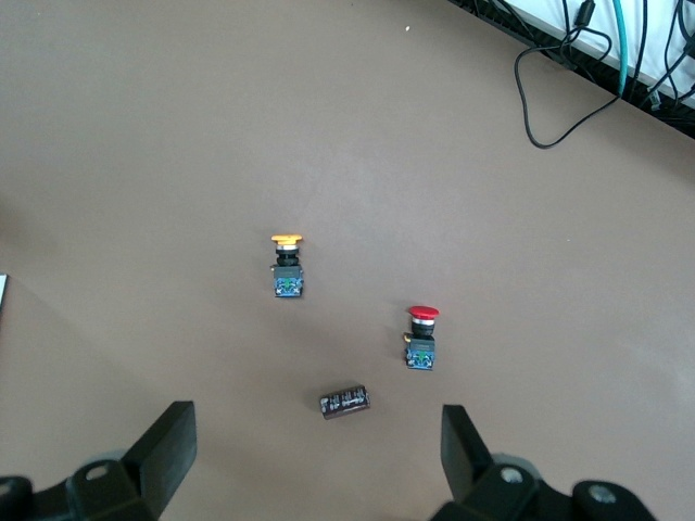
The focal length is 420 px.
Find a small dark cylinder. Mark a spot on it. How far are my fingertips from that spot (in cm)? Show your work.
Where the fingertips would meet: pixel (322, 415), depth ~ 16.4 cm
Small dark cylinder: pixel (344, 402), depth ~ 54.2 cm
Ahead = object depth - fingertip depth = 54.2 - 16.4 = 37.8 cm
Right of the fingertips ~ 0.4 cm
Down from the fingertips ~ 12.1 cm
Distance = sqrt(ahead**2 + right**2 + down**2) = sqrt(37.8**2 + 0.4**2 + 12.1**2) = 39.7 cm
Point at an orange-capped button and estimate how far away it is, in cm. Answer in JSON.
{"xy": [286, 266], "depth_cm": 53.6}
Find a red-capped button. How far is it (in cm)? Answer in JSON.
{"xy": [421, 338], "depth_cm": 53.9}
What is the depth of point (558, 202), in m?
0.557
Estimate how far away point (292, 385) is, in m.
0.567
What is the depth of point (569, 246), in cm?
55.9
